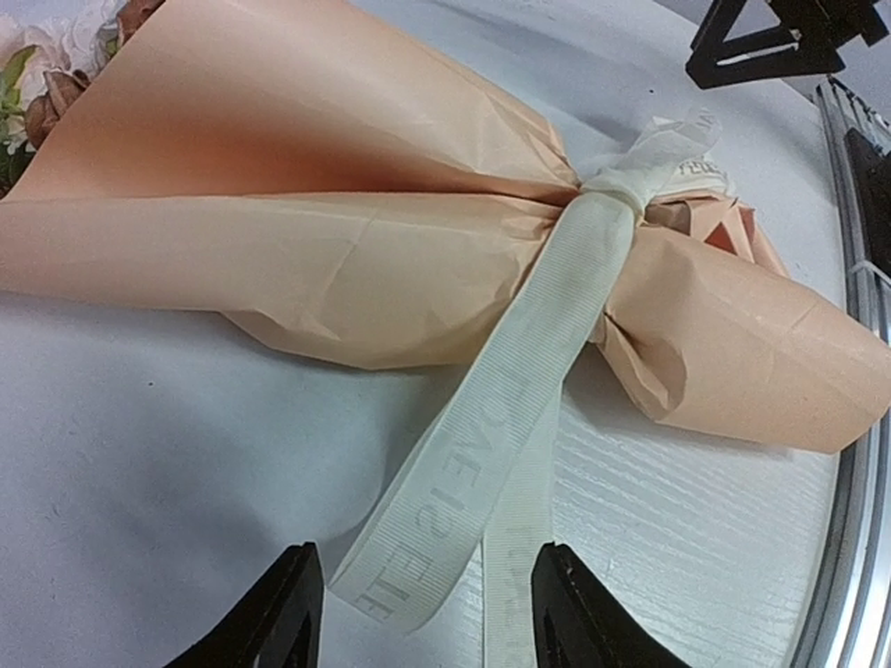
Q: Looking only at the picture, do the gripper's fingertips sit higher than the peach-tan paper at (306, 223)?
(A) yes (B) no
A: (B) no
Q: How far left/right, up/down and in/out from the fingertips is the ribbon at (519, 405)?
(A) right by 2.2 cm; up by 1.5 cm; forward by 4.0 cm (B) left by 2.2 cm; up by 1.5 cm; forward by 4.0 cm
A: (A) right by 2.2 cm; up by 1.5 cm; forward by 4.0 cm
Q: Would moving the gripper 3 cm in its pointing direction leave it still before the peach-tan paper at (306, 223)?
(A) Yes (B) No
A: (A) Yes
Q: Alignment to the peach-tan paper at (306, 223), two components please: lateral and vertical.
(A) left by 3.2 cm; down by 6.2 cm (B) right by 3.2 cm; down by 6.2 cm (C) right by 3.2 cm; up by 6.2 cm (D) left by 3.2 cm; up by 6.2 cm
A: (D) left by 3.2 cm; up by 6.2 cm
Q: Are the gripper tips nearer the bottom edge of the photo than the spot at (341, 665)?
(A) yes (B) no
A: (B) no
